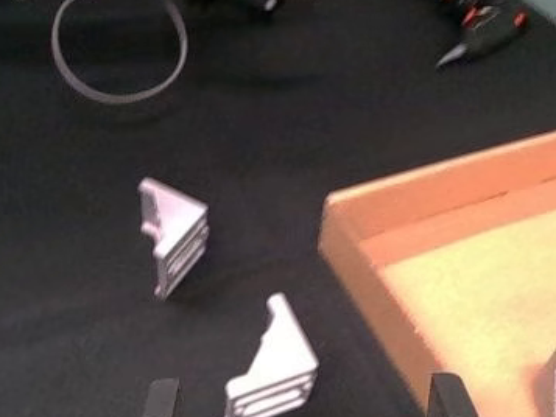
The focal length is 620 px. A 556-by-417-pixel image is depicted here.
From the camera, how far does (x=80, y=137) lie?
39.6cm

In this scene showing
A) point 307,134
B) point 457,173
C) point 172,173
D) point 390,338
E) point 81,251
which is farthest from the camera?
point 307,134

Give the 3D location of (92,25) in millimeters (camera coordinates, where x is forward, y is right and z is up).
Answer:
(487, -150, 148)

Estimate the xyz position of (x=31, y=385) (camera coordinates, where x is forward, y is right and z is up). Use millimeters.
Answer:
(278, -112, -81)

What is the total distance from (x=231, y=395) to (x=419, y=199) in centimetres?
16.8

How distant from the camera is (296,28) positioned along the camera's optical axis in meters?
0.512

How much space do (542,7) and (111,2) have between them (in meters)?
0.686

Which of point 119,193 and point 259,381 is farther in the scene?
point 119,193

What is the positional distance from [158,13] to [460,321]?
351 mm

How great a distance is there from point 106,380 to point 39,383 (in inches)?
1.19

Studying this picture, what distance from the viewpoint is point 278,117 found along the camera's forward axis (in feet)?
1.404

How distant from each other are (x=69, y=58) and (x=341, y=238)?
10.47 inches

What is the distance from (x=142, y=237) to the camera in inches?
13.53

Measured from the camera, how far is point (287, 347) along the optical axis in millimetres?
263

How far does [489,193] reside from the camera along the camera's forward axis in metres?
0.383

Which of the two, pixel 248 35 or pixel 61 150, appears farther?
pixel 248 35

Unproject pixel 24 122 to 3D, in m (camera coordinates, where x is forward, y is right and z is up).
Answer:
(0.402, -0.170, 0.058)

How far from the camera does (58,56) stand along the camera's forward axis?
361 mm

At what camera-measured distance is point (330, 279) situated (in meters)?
0.335

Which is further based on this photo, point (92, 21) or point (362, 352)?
point (92, 21)

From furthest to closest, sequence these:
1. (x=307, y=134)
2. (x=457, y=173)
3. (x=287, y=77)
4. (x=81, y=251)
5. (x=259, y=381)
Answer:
(x=287, y=77) > (x=307, y=134) > (x=457, y=173) > (x=81, y=251) > (x=259, y=381)

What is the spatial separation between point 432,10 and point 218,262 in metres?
0.350

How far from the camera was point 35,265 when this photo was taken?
0.324 meters
